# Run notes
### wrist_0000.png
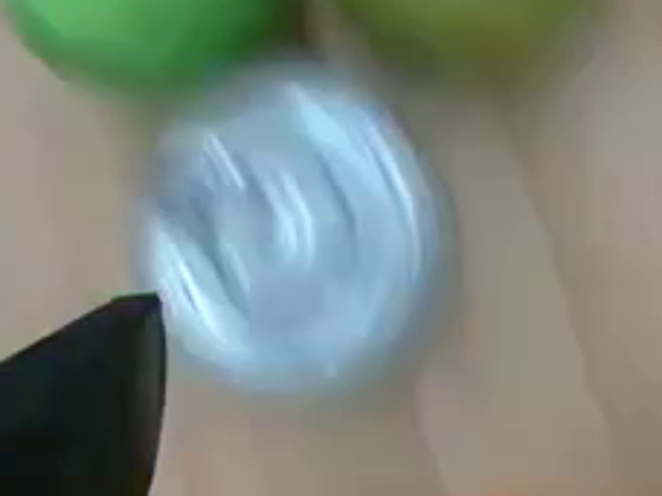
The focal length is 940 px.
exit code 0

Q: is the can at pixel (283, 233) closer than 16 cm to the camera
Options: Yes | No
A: No
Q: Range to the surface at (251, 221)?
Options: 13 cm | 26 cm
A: 26 cm
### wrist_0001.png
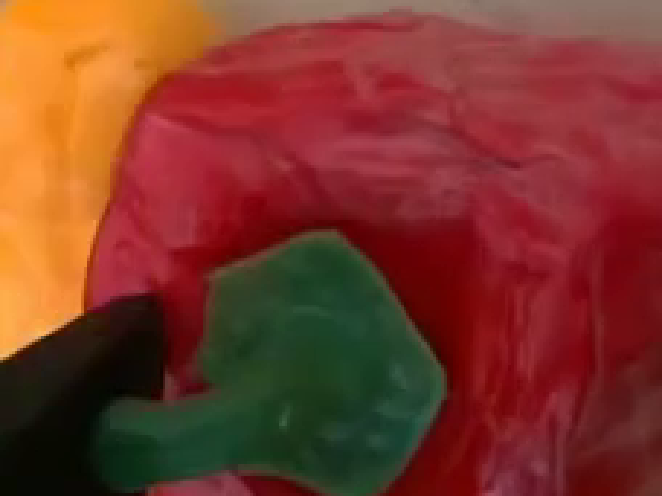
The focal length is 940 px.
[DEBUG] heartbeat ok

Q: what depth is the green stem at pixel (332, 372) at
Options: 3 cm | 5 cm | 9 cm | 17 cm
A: 9 cm
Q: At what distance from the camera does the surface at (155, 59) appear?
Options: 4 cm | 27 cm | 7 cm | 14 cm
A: 14 cm
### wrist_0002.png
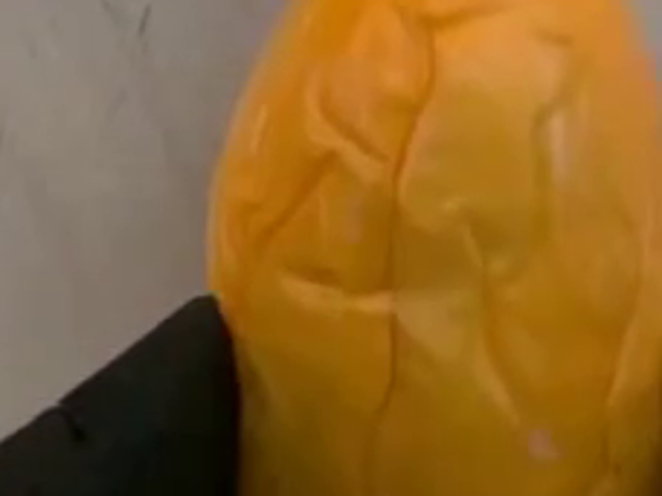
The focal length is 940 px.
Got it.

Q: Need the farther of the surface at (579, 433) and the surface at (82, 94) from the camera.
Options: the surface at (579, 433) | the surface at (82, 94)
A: the surface at (82, 94)
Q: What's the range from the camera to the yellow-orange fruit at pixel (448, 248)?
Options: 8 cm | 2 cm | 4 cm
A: 8 cm
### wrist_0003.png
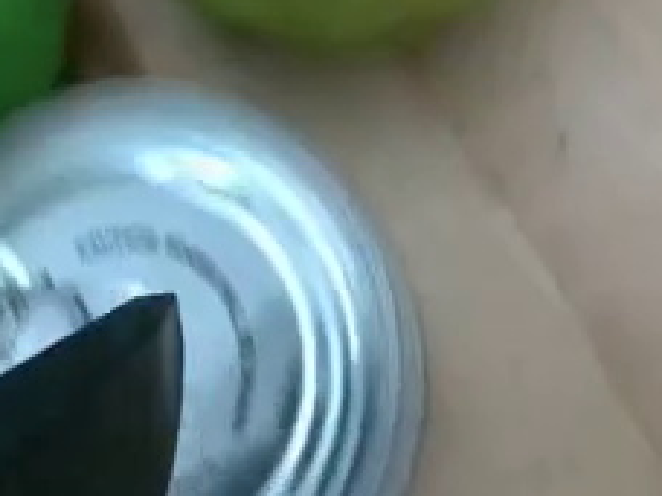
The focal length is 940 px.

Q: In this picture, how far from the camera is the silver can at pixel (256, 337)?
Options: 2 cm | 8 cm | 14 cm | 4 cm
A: 14 cm
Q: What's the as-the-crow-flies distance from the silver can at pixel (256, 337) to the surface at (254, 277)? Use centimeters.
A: 1 cm.
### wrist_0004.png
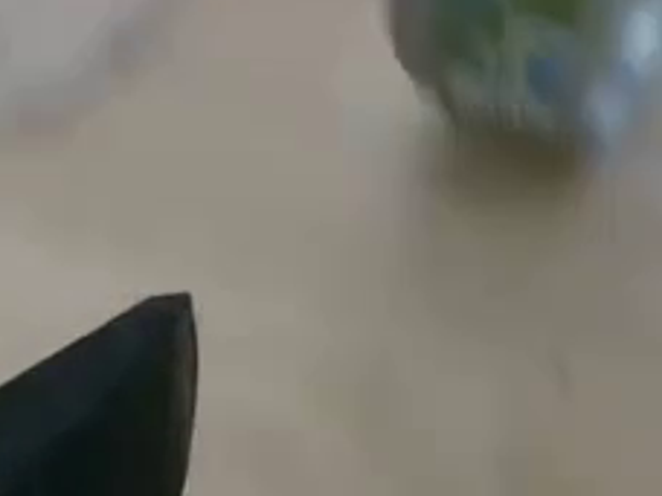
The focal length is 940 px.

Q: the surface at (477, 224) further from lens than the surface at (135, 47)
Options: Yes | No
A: No
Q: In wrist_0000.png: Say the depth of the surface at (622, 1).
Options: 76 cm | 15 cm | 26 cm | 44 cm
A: 26 cm
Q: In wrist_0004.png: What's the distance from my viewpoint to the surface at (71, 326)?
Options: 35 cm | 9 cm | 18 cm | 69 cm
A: 18 cm
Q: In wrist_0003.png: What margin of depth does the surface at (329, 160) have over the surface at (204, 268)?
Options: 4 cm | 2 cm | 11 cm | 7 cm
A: 4 cm
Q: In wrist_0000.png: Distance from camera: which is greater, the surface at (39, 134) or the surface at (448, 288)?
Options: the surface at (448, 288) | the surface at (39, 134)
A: the surface at (39, 134)
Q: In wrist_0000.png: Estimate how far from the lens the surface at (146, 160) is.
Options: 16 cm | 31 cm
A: 31 cm
